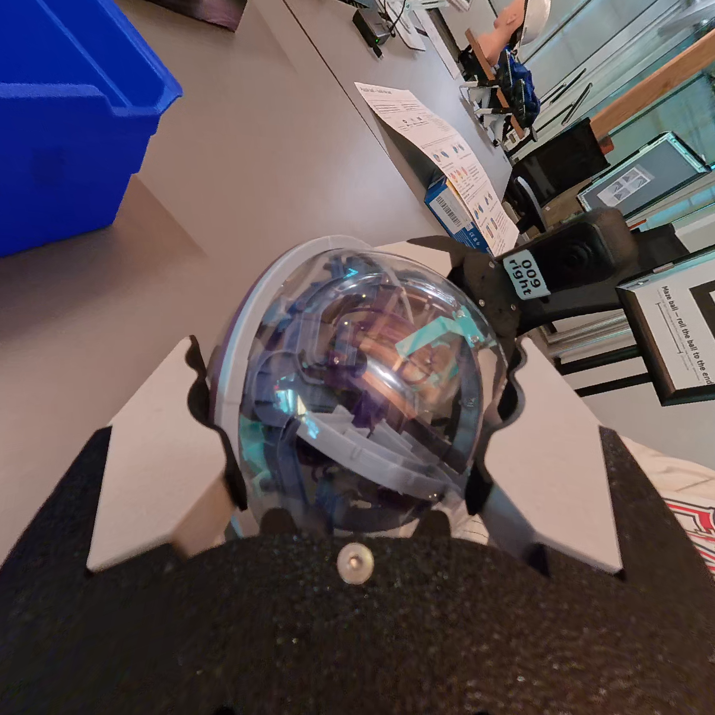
Seen from the camera, the spot at <507, 221> lies at a depth of 735 millimetres.
From the lens, the spot at <612, 14> is about 4990 millimetres away.
Looking through the camera, the spot at <404, 323> is about 121 millimetres away.
Of the spot at <46, 337> and the spot at <380, 157>, the one nearer the lens is the spot at <46, 337>.
